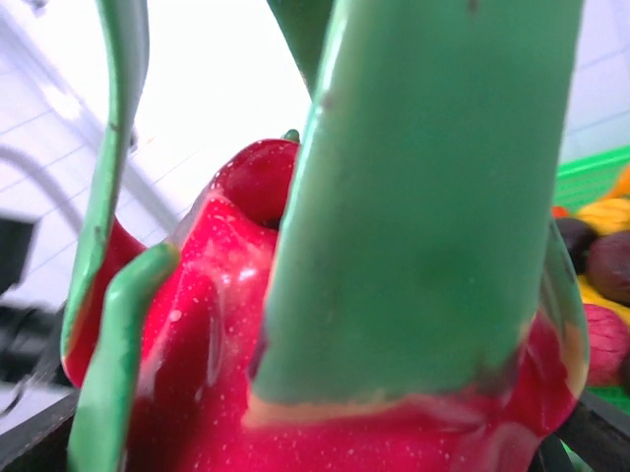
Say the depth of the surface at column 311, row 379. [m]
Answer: 0.061
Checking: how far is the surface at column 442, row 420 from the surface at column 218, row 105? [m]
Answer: 0.725
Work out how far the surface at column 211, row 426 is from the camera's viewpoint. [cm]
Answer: 6.5
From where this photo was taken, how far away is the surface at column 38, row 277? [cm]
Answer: 73.3
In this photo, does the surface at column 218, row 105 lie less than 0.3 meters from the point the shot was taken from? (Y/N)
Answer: N.
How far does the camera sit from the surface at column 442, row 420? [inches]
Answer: 2.5
